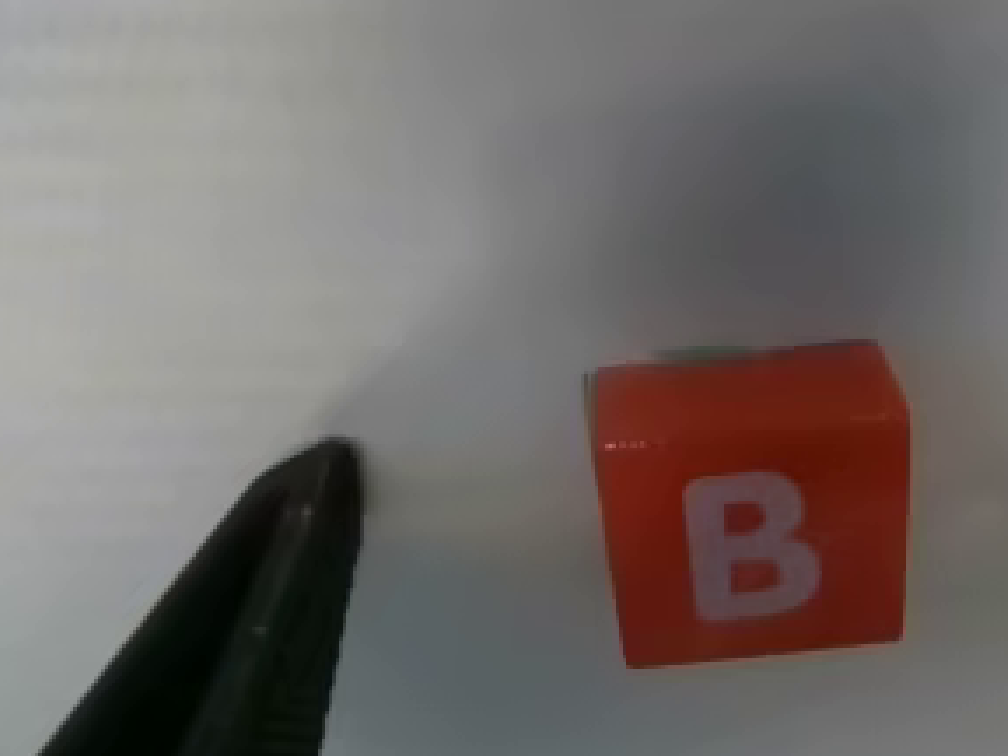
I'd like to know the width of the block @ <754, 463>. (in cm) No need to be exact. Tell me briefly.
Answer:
Just about 3 cm.
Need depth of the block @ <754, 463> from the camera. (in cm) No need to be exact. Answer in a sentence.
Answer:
It's roughly 11 cm from the lens.
